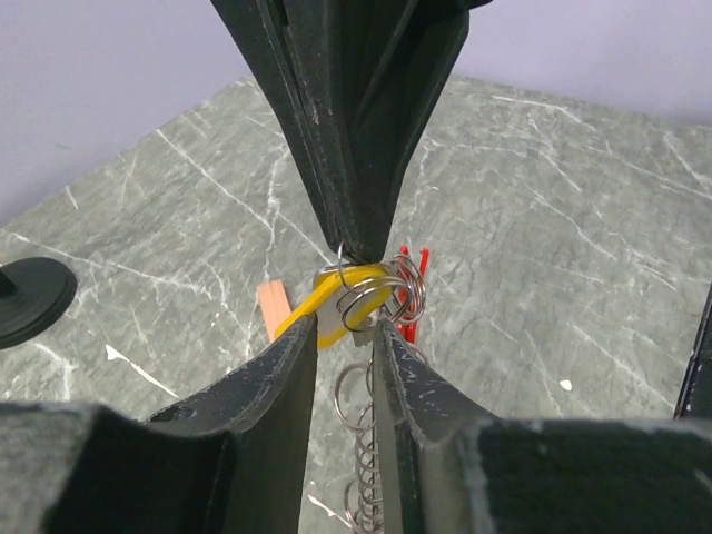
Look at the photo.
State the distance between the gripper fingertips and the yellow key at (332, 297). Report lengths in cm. 1.3
